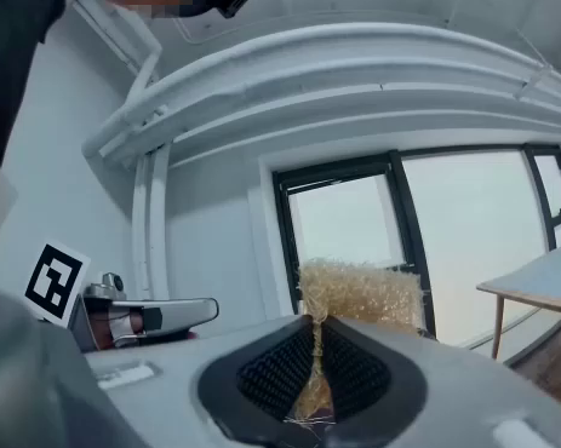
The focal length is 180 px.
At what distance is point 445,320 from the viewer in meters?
0.913

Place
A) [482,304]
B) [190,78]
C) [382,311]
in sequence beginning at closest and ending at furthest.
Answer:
[382,311]
[190,78]
[482,304]

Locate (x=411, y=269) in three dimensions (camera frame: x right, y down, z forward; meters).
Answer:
(0.884, 0.323, 1.029)

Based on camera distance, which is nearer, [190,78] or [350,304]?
[350,304]

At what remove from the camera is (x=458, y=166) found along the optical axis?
1057 mm

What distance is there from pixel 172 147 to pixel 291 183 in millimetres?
928

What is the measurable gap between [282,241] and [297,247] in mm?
140

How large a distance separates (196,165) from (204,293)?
880 mm

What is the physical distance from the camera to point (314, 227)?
1.347 metres

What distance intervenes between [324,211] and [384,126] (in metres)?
0.733

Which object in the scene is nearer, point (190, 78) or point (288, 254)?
point (190, 78)

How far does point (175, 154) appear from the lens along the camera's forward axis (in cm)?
132.1

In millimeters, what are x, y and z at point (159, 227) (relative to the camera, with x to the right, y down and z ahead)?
(-734, 18, 1051)

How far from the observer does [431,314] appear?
90.1 cm

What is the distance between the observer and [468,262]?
36.37 inches

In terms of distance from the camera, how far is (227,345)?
70 millimetres

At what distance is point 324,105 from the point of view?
103.3cm

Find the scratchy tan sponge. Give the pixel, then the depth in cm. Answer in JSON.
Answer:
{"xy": [364, 293], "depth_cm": 9.2}
